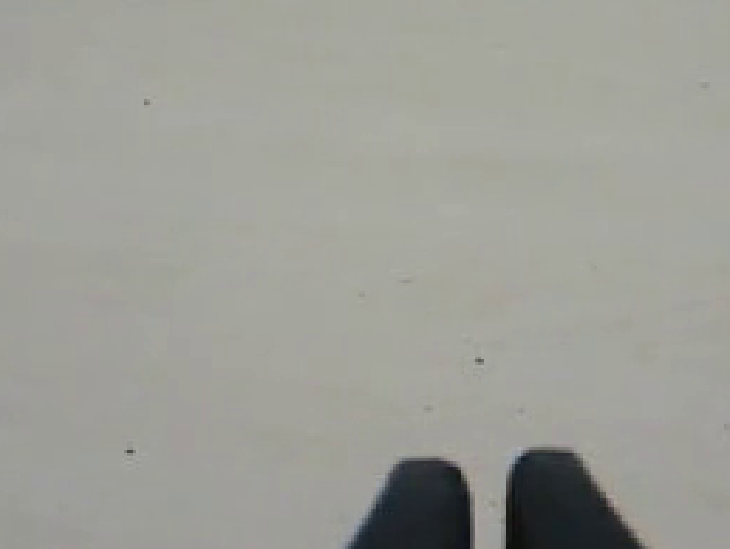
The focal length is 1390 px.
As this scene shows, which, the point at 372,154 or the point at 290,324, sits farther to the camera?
the point at 372,154

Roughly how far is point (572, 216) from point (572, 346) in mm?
71

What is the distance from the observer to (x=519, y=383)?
16.02 inches

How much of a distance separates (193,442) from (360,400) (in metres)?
0.049

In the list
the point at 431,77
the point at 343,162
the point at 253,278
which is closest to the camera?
the point at 253,278

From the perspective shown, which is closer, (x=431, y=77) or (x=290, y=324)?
(x=290, y=324)

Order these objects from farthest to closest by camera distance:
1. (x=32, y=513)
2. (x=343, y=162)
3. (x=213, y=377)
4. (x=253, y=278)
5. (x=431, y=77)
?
(x=431, y=77) > (x=343, y=162) > (x=253, y=278) > (x=213, y=377) > (x=32, y=513)

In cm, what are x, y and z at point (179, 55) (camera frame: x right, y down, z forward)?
(-7.5, -8.9, 56.8)

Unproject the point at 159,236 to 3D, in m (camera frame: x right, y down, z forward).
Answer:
(-0.068, -0.013, 0.465)

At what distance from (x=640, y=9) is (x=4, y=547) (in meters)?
0.375

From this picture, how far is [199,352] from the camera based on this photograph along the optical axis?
41.8 centimetres

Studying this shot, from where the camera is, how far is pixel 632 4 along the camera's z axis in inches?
24.09

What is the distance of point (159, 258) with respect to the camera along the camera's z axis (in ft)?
1.494

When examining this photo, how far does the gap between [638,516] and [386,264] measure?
0.128m

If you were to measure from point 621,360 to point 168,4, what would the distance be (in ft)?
0.944

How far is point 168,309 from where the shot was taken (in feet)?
1.424

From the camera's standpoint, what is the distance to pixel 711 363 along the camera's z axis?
41.5cm

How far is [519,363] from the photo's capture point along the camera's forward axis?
1.361 ft

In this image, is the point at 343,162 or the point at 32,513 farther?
the point at 343,162

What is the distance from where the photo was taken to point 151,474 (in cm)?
37.8

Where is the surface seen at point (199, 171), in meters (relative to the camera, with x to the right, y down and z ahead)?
(-0.059, -0.037, 0.499)

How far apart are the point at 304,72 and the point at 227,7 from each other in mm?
67

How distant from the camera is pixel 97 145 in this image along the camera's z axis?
512mm
